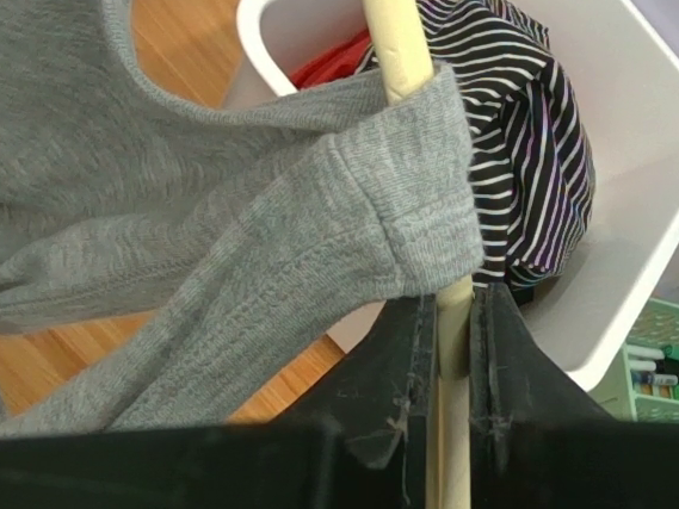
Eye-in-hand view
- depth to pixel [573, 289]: 51.8 cm
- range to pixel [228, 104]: 44.6 cm
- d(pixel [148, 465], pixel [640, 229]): 53.8 cm
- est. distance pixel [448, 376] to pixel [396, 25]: 5.1 cm
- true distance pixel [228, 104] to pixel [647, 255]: 27.8 cm
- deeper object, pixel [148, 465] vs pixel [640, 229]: pixel [640, 229]
